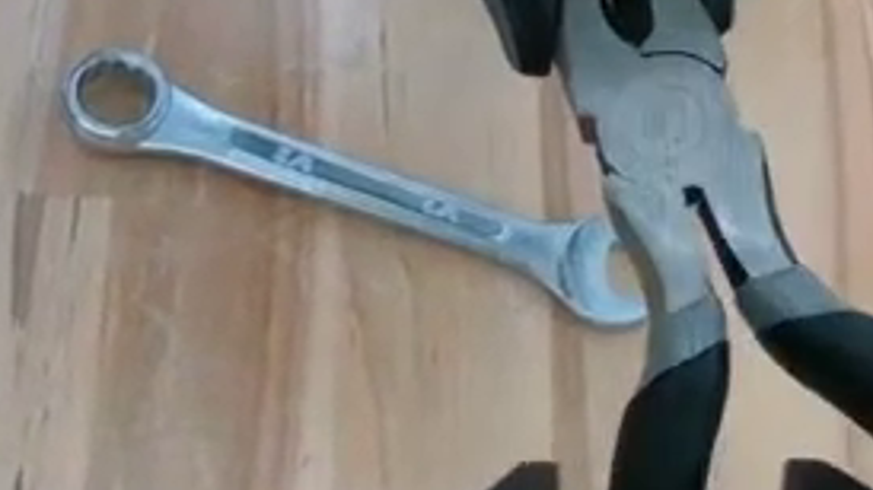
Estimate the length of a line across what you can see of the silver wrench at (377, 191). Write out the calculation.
Real size: about 12.1 cm
Edges: (64, 79), (616, 278)
Size in the image = sqrt((616 - 64)^2 + (278 - 79)^2) = 587 px
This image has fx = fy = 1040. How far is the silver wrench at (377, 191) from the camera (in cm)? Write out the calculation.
Depth = focal length * real size / size in the image = 1040 * 12.1 / 587 = 21.4 cm
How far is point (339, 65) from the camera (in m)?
0.228
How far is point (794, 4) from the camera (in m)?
0.266
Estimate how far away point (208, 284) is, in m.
0.205
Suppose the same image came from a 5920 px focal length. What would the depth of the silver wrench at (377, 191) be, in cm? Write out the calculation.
Depth = focal length * real size / size in the image = 5920 * 12.1 / 587 = 122.0 cm
